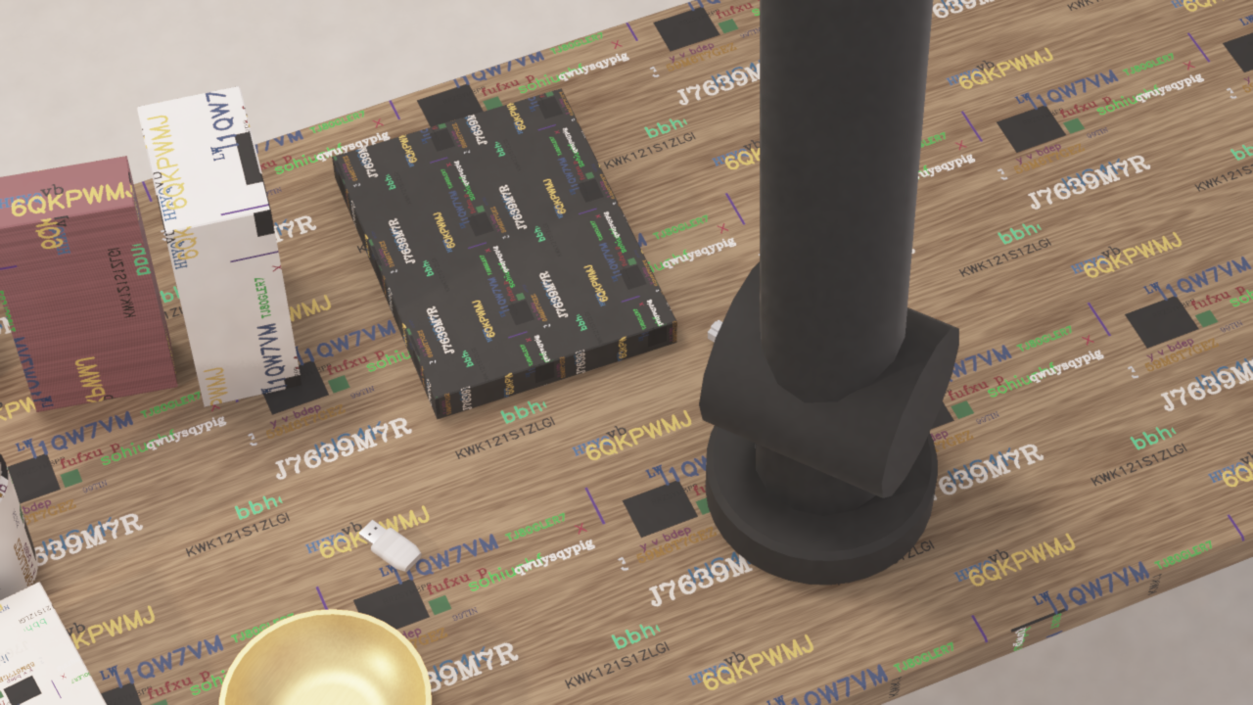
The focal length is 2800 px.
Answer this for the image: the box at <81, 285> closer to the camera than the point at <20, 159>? Yes
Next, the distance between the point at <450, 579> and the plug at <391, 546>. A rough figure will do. About 4cm, straight-line.
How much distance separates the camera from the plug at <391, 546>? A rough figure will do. Estimated at 165cm.
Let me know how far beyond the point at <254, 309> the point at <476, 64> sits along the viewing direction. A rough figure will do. Approximately 119cm.
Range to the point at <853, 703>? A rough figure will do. Around 161cm.
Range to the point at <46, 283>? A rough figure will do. Close to 162cm.
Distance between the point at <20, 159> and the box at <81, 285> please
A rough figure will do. roughly 120cm
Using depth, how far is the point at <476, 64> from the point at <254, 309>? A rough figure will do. Looks like 123cm.
